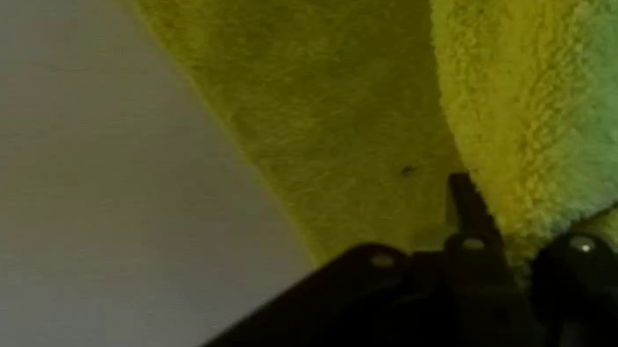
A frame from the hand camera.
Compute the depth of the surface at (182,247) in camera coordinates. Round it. 30 cm
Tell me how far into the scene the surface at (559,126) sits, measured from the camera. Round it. 13 cm
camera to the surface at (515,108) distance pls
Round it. 14 cm
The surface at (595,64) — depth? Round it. 13 cm
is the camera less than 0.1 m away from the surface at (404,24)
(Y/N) N
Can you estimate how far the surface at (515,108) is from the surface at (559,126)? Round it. 1 cm
